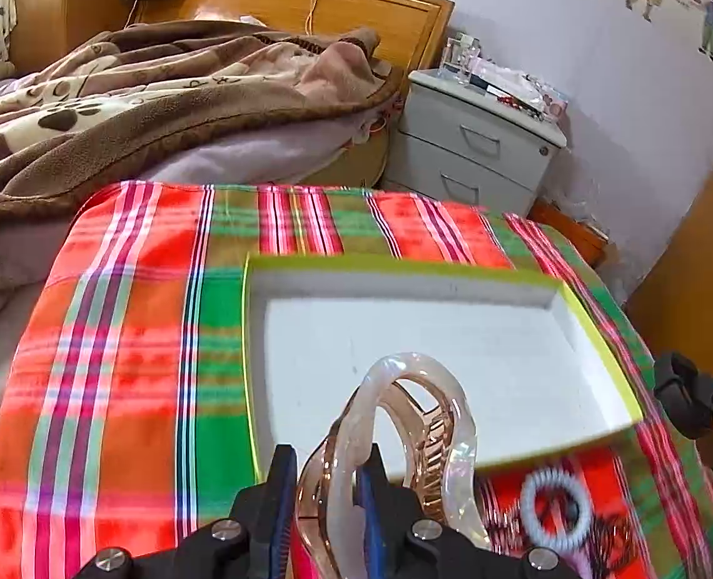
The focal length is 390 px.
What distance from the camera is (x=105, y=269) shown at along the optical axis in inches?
9.38

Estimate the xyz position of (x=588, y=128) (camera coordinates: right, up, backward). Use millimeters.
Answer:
(803, 594, -1083)

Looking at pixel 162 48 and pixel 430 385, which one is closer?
pixel 430 385

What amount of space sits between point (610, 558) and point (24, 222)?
0.593 metres

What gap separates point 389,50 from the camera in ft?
3.683

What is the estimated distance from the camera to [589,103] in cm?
103.8

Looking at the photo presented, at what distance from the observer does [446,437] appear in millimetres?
111

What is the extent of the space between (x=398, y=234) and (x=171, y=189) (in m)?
0.217

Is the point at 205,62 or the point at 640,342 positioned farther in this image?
the point at 205,62

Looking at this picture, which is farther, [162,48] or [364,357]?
[162,48]

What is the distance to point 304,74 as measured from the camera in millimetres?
855

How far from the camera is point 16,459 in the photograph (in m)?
0.128

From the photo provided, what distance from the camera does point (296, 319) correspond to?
251mm

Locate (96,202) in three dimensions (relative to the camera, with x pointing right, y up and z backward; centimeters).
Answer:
(-24.3, 9.4, -30.1)

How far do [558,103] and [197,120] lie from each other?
3.342ft

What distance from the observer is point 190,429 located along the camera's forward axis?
17.7 cm

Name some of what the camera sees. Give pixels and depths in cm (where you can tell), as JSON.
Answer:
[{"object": "box", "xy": [603, 364], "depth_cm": 27.1}, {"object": "white spiral hair tie", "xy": [556, 508]}, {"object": "brown blanket", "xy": [18, 133]}]

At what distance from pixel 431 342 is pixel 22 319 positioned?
42.0cm
